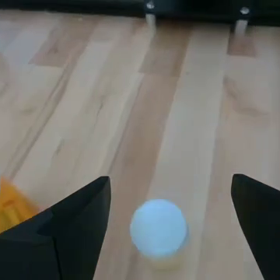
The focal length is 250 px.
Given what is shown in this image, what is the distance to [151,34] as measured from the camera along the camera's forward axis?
0.307m

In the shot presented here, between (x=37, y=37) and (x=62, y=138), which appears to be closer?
(x=62, y=138)

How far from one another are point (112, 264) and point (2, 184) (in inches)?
3.40

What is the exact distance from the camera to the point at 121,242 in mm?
175

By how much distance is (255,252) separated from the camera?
8.6 centimetres

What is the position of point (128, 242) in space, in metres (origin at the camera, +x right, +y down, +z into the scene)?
(-0.008, 0.071, 0.174)

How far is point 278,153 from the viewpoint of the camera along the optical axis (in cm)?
19.9

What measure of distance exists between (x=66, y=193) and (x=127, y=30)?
0.221 meters

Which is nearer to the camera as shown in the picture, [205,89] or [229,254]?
[229,254]

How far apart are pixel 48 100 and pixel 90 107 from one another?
47mm

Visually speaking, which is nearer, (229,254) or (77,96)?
(229,254)

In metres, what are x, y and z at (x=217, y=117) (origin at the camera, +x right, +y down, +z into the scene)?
(0.070, -0.021, 0.226)

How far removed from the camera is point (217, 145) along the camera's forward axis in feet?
0.687

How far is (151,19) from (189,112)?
144mm

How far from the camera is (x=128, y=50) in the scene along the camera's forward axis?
295mm

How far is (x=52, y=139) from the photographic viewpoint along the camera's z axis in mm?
232

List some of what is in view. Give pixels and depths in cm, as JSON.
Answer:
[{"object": "narrow white-capped bottle", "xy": [159, 227], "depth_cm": 11.6}]

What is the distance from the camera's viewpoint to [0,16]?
0.372 metres
